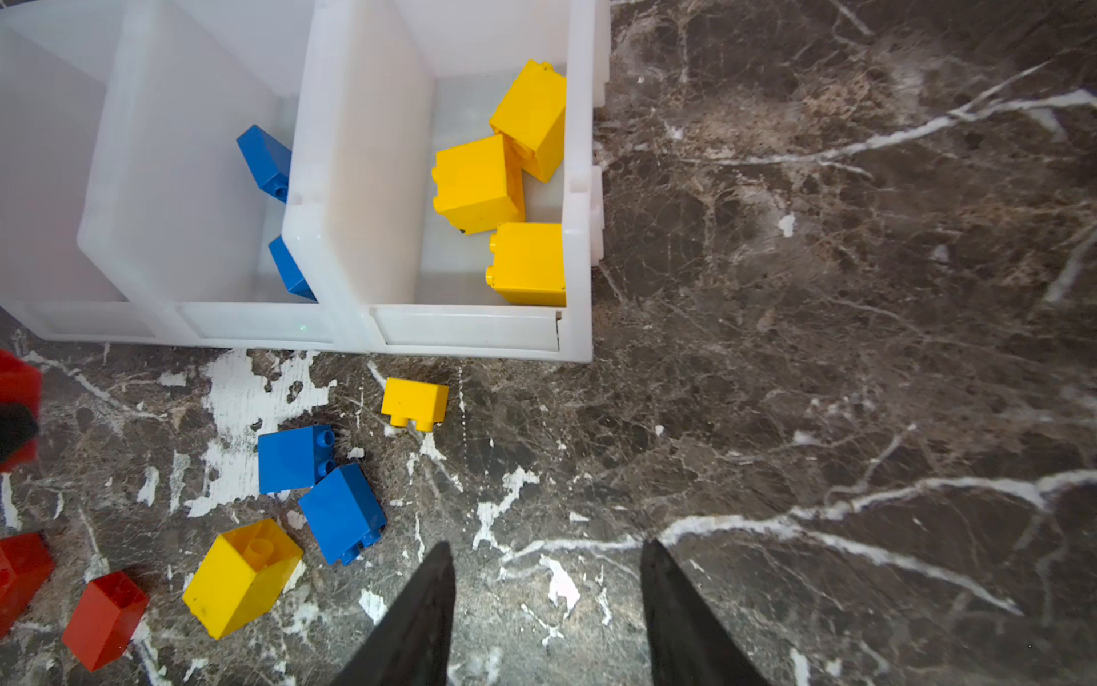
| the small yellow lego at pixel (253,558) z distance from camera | 20.7 cm |
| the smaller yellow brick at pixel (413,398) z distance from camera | 21.2 cm |
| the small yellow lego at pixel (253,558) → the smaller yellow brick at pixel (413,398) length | 11.6 cm |
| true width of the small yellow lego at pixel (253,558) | 4.4 cm |
